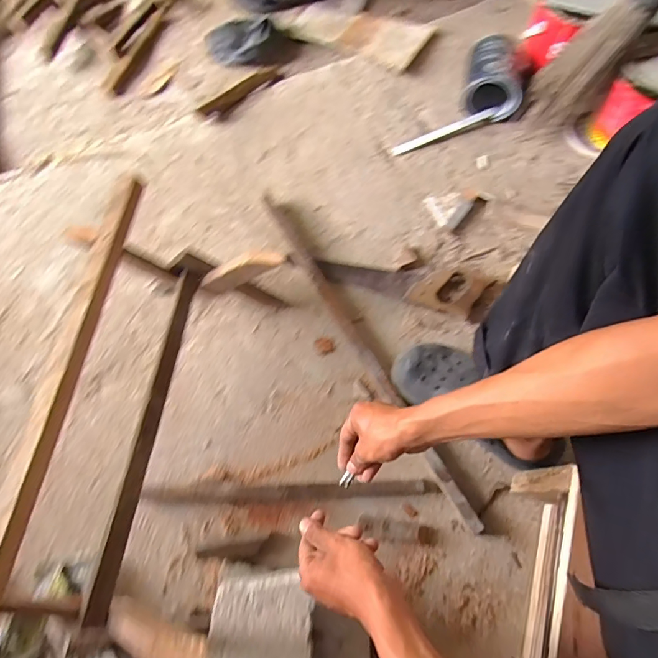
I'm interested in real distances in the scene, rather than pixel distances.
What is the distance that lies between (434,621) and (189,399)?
1.668 feet

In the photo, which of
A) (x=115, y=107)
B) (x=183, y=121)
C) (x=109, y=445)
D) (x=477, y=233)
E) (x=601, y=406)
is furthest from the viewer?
(x=115, y=107)

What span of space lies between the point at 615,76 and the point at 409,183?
1.356 feet

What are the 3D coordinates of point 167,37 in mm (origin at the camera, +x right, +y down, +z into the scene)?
(-427, -772, 1158)

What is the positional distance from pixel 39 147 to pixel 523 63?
3.593 ft

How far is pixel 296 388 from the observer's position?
0.76 m

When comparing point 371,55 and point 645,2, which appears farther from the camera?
point 371,55

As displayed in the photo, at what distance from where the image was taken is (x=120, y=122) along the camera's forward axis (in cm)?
104.2

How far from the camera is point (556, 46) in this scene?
888mm

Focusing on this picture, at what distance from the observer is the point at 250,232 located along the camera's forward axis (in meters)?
0.86

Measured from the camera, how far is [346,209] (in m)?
0.88

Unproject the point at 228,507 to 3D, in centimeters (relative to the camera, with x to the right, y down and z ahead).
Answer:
(-15.8, 28.0, 68.7)

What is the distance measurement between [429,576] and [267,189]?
2.465 feet

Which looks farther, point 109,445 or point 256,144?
point 256,144

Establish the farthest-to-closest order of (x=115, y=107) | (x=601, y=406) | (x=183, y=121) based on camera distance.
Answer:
(x=115, y=107) → (x=183, y=121) → (x=601, y=406)

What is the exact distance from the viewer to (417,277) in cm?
80.6

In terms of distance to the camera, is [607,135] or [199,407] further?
[607,135]

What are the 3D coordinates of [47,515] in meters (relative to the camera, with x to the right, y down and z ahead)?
(-0.446, 0.295, 0.694)

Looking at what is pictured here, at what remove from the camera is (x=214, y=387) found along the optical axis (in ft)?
2.50

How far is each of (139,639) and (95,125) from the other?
1.08 metres

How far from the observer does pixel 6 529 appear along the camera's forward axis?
0.51 m

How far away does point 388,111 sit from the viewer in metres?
0.97

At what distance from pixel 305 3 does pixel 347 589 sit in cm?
128.7
